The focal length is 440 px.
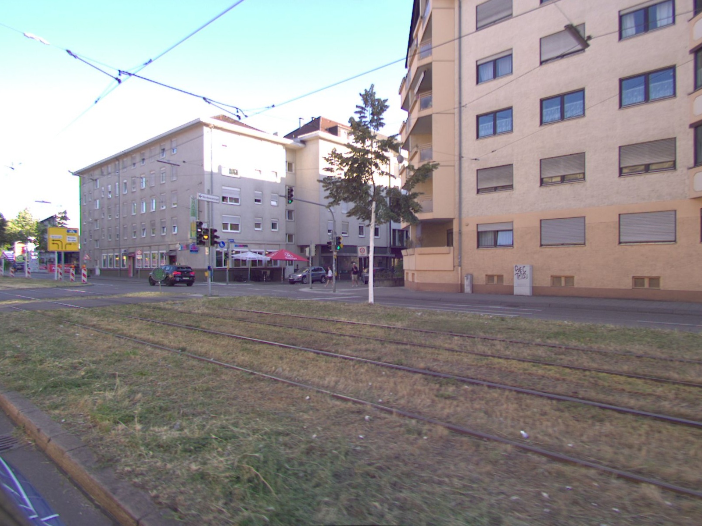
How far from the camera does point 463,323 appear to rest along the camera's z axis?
9621 mm

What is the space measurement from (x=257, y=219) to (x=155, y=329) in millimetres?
37722

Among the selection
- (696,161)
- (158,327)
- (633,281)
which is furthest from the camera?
(633,281)

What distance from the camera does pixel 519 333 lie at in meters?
8.31

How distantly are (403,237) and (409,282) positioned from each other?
285cm

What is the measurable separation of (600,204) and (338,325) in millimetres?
14449

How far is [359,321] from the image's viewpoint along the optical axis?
1031cm

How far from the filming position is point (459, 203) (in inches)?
902

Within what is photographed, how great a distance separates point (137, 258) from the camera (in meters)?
52.3

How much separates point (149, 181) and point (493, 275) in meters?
41.6

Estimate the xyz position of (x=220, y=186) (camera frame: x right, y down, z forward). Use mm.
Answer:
(-12652, -7261, 42845)

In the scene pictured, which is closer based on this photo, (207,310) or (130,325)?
(130,325)

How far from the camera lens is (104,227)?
58393 mm

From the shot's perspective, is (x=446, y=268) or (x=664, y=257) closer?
(x=664, y=257)

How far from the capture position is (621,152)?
17894 mm

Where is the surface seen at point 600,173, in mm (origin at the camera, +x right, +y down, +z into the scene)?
(10671, -3729, 18433)

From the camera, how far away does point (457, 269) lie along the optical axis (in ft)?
76.3

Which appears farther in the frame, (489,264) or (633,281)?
(489,264)

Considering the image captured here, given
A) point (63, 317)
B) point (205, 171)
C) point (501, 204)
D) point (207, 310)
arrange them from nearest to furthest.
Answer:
point (63, 317)
point (207, 310)
point (501, 204)
point (205, 171)

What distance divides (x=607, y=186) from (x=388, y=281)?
15939mm

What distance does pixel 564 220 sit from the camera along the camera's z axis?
19511 mm

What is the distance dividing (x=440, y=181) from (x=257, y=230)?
27.0 meters

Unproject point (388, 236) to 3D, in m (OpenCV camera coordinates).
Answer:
(5.04, -3.46, 57.73)
